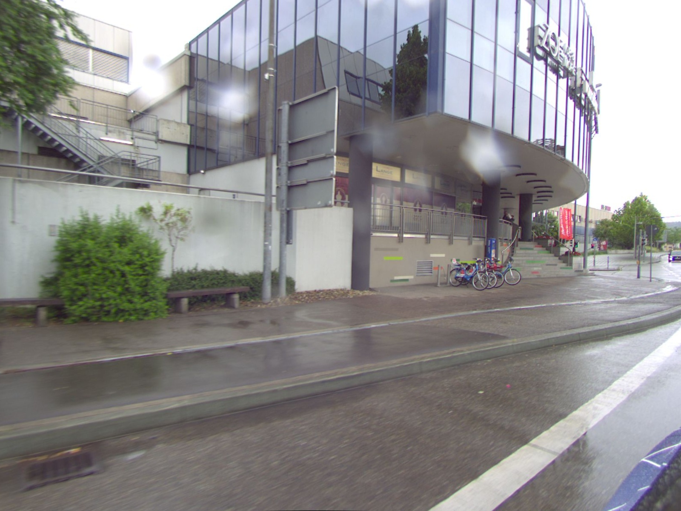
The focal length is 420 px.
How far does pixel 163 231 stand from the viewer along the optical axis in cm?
1008

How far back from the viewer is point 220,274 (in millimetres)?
10683

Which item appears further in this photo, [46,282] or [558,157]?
[558,157]

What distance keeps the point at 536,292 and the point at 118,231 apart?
516 inches

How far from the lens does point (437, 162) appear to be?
1865 cm

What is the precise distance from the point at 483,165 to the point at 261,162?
991cm

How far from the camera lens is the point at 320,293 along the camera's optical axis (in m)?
12.3

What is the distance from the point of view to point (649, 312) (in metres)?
10.3

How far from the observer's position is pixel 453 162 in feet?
61.7

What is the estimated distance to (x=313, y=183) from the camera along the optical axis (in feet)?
35.6

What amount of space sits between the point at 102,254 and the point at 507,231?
1957 centimetres

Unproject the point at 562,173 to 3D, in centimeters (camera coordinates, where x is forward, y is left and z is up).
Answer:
(2095, -1064, 382)

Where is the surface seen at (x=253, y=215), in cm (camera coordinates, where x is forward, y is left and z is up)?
(1194, 249, 111)

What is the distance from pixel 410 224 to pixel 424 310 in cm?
590

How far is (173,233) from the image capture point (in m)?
10.3

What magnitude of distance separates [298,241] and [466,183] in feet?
47.0

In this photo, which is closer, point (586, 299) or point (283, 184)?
point (283, 184)

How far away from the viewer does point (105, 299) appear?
782 cm

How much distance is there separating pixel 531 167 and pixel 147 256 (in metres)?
17.3

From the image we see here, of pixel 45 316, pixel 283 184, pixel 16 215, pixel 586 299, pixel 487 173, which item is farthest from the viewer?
pixel 487 173

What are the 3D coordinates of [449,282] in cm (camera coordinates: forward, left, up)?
(1647, -414, -100)

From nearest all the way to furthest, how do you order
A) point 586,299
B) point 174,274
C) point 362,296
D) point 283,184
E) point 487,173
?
1. point 174,274
2. point 283,184
3. point 362,296
4. point 586,299
5. point 487,173

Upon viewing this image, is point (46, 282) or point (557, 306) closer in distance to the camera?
point (46, 282)
